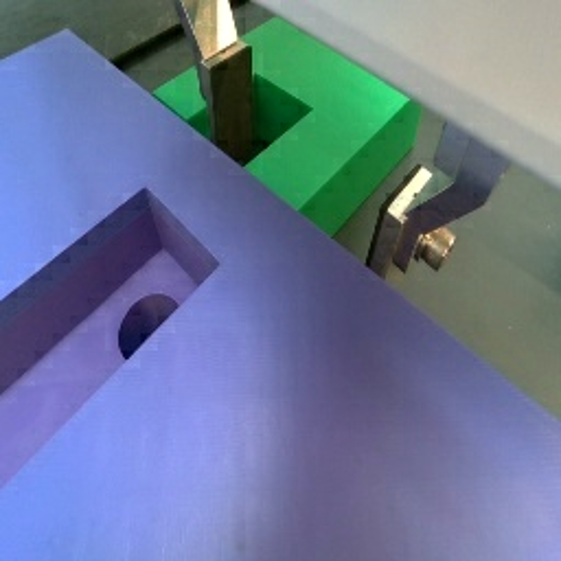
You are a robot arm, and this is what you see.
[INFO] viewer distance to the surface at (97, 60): 13.9 centimetres
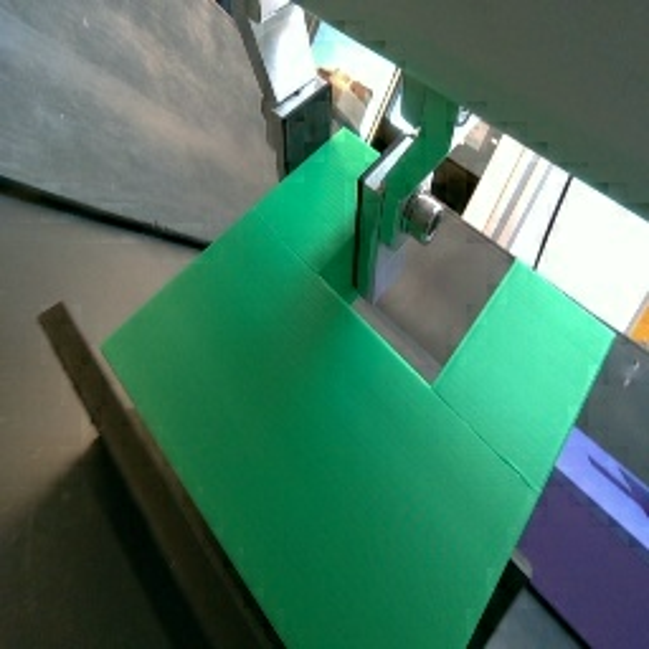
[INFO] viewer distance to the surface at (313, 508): 8.8 centimetres
